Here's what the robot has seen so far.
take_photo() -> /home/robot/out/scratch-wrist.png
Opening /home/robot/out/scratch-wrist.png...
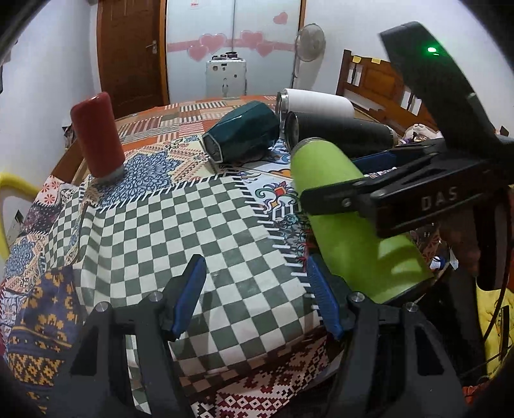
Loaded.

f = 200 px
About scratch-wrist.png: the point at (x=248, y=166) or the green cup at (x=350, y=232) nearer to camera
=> the green cup at (x=350, y=232)
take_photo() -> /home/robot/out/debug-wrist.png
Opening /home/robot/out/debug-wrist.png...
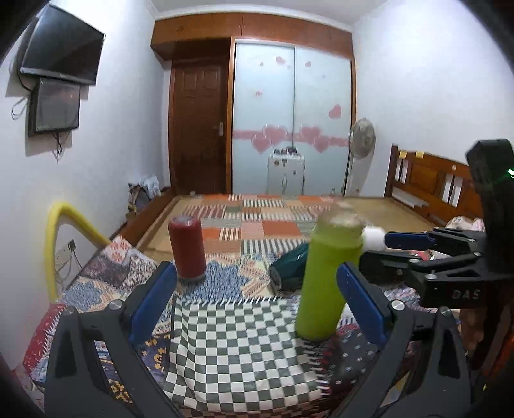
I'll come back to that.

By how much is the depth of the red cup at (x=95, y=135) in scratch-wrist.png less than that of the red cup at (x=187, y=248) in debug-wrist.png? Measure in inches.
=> 5.7 inches
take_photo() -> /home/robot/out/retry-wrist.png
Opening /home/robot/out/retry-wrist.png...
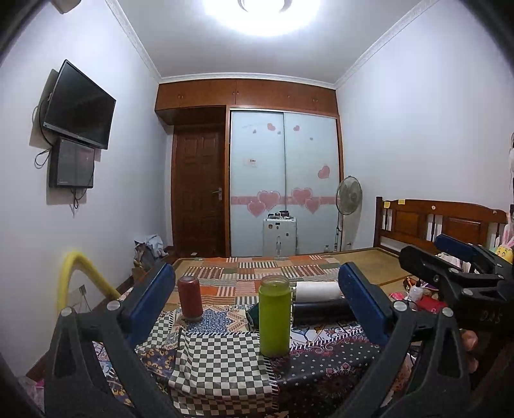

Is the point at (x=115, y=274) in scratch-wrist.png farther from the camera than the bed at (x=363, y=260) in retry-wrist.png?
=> no
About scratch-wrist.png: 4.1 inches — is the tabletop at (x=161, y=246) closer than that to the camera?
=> no
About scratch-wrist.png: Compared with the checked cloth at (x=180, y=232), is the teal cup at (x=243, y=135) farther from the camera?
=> yes
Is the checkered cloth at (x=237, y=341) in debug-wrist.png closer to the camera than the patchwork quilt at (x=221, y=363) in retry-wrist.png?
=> yes
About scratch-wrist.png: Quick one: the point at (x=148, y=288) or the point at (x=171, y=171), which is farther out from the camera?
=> the point at (x=171, y=171)
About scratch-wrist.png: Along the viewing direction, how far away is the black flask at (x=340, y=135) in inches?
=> approximately 9.8 inches
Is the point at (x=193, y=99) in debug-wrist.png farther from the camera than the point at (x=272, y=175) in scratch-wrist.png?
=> yes
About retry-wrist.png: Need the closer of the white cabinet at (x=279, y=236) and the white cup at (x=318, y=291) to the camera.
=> the white cup
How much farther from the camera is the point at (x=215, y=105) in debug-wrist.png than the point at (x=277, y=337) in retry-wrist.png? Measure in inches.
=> 82.8 inches
